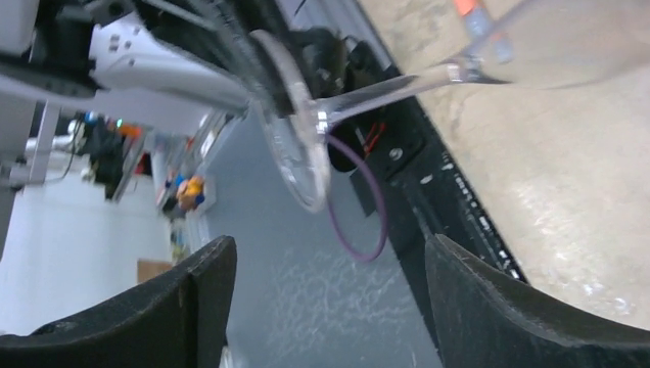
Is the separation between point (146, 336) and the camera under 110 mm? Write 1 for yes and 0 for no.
1
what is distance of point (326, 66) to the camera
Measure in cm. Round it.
46
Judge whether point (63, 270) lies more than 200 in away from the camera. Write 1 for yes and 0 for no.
0
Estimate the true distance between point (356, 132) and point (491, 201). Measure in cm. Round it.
21
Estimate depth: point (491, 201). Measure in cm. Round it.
42
